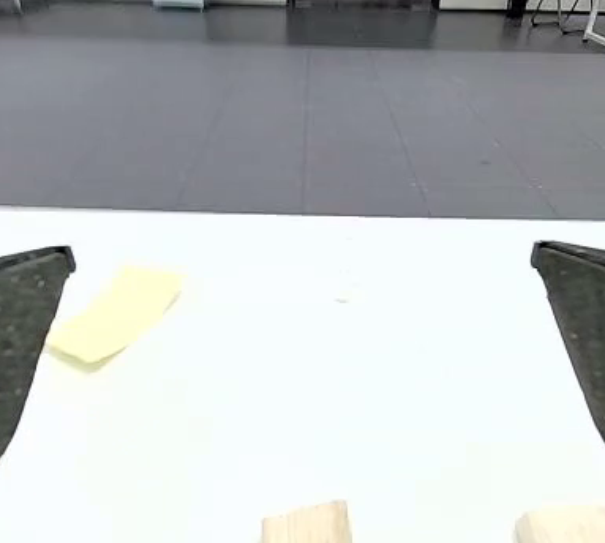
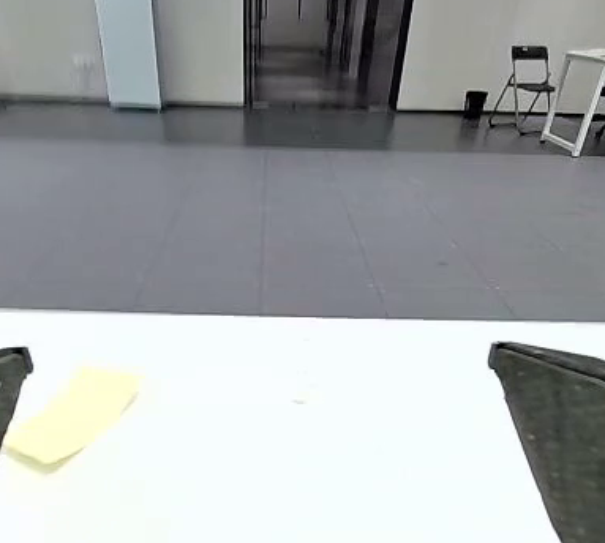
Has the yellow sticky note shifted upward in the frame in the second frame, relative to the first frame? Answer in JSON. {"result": "no"}
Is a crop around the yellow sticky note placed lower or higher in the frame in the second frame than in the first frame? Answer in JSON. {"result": "lower"}
